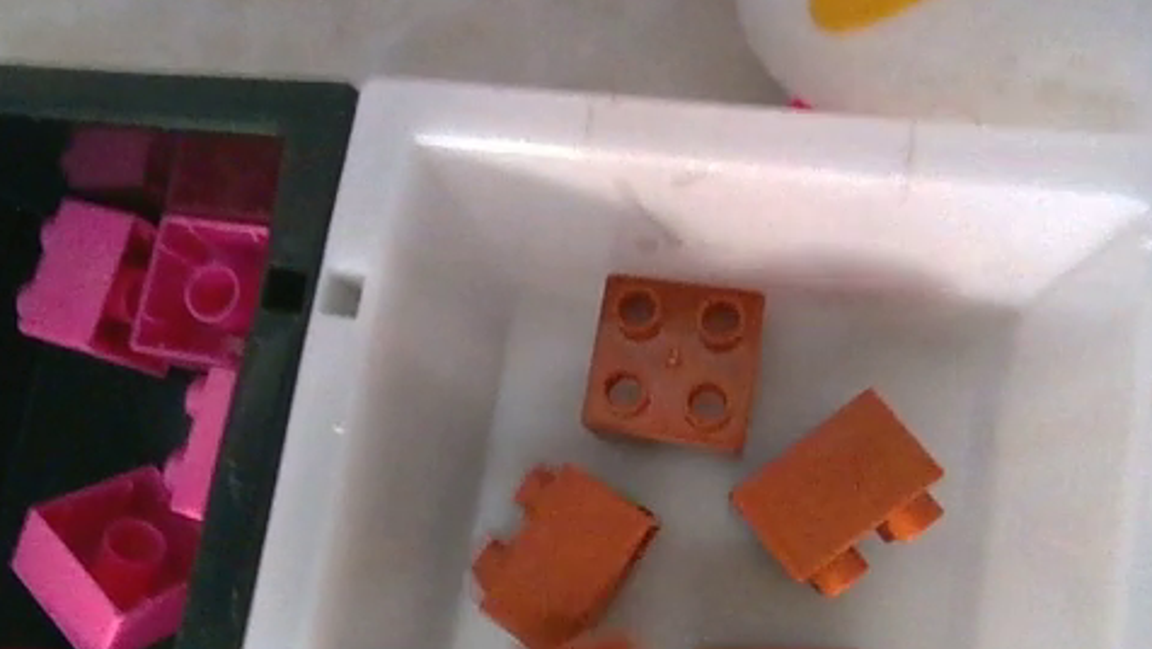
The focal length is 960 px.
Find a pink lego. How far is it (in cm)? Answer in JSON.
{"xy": [81, 299], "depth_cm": 20.6}
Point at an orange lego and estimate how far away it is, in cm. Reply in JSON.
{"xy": [676, 347], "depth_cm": 18.4}
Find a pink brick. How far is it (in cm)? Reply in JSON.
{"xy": [209, 262], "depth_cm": 21.3}
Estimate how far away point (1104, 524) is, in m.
0.13
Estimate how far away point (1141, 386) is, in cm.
12.1
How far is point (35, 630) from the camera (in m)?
0.23
